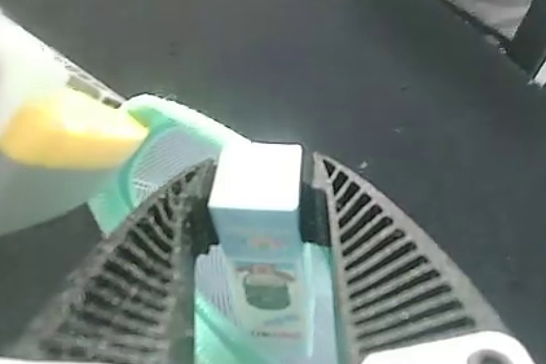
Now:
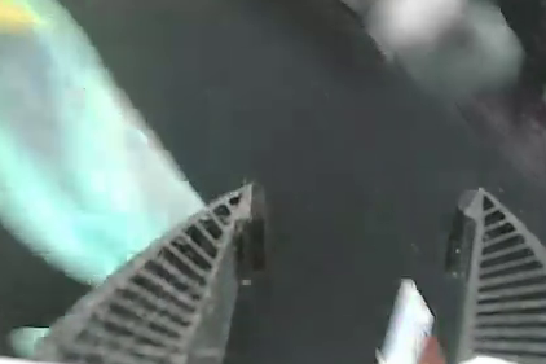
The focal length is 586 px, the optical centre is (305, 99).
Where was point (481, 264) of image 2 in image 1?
on the gripper
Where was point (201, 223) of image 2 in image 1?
on the gripper
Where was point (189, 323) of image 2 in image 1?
on the gripper
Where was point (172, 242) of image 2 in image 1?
on the gripper
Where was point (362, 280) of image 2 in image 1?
out of view
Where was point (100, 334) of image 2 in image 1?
on the gripper
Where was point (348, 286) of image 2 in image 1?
out of view
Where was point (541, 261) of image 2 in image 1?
on the gripper
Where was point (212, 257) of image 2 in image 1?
on the gripper
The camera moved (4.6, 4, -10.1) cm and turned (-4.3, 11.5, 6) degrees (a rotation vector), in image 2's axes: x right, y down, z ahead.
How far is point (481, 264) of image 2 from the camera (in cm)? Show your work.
Match in image 1: it moves with the camera, so can't triangulate
Estimated depth: about 10.0 cm
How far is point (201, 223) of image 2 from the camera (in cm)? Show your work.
Match in image 1: it moves with the camera, so can't triangulate
Estimated depth: about 11.2 cm
